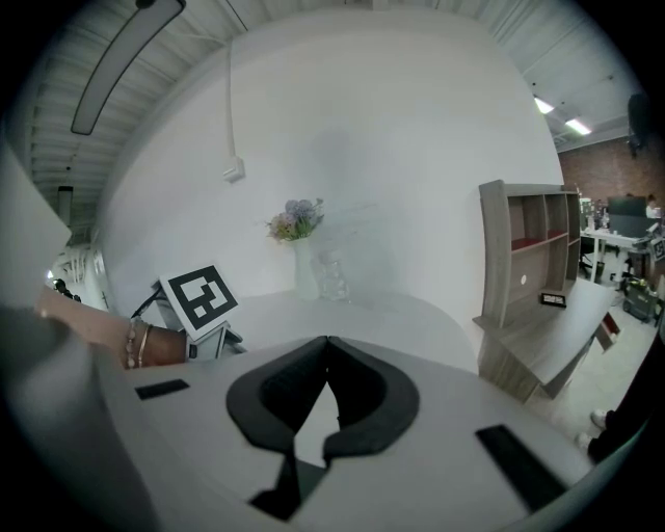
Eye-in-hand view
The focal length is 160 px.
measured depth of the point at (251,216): 61.8 cm.
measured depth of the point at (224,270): 68.3 cm.
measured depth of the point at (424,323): 26.6 cm.
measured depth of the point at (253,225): 62.5 cm.
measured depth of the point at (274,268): 64.9 cm.
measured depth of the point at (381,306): 37.5 cm.
